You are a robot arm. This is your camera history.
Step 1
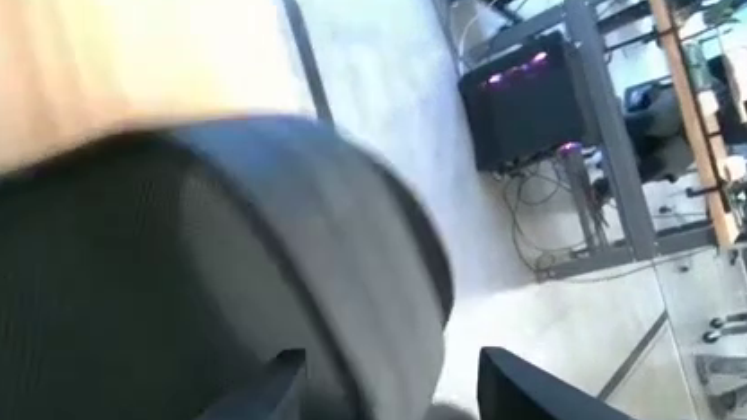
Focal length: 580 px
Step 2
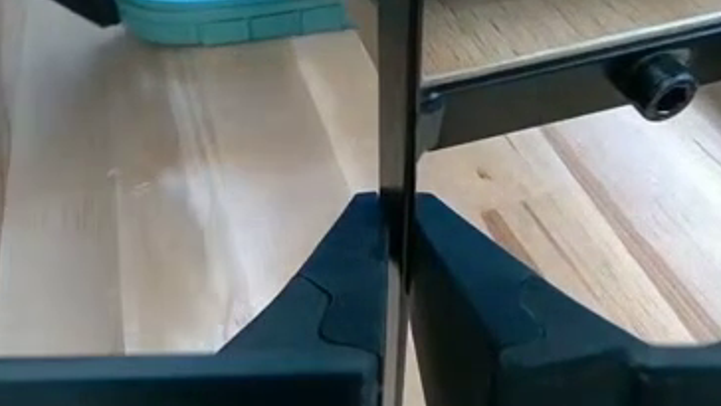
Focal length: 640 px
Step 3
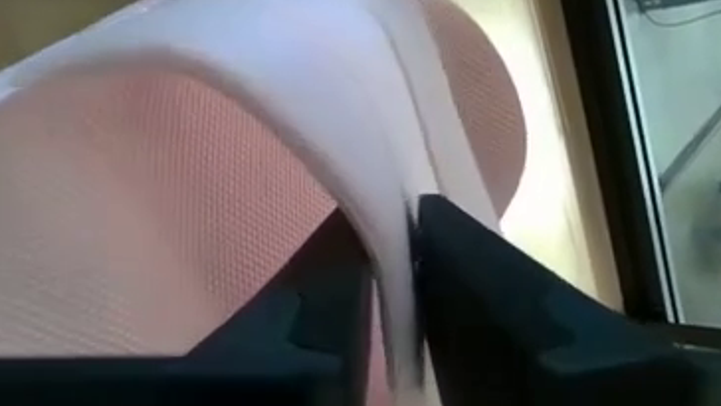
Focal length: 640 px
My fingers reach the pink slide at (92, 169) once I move 5 centimeters left, 1 centimeter up and 1 centimeter forward.
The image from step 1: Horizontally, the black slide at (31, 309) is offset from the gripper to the left.
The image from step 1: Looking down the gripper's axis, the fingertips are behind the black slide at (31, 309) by 2 centimeters.
